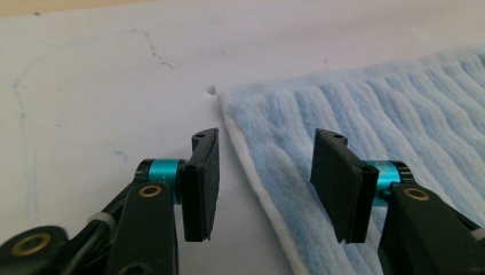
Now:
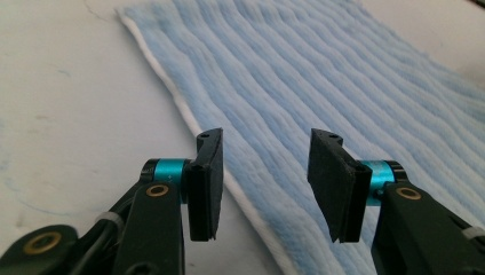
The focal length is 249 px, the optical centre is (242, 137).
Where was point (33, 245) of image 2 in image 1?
on the gripper
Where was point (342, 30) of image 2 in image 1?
[471, 82]
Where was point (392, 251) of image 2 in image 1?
on the gripper
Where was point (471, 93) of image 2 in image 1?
out of view
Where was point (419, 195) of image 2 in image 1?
on the gripper
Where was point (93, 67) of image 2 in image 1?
[159, 147]
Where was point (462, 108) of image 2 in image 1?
out of view
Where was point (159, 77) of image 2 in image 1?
[241, 166]
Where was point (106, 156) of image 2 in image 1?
out of view
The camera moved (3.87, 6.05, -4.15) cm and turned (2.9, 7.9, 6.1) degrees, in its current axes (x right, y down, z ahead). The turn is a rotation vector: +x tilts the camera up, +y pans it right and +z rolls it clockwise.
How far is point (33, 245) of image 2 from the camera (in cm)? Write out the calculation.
In image 1: it moves with the camera, so can't triangulate
Depth by eye: about 5.2 cm
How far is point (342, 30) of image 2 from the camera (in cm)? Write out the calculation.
In image 1: (471, 82)
Lens distortion: small
Without the rotation = (471, 82) rotated by (-2.9, -7.9, -6.1) degrees = (407, 80)
Disparity in x = 407 - 342 = 65 px
Pixels from centre = 407 - 242 = 165 px
Depth = (focal length * move right - pixels from centre * move ahead) / disparity = (249 * 3.87 - 165 * (-4.15)) / 65 = (963.63 - (-684.75)) / 65 = 1648.38 / 65 = 25.4 cm
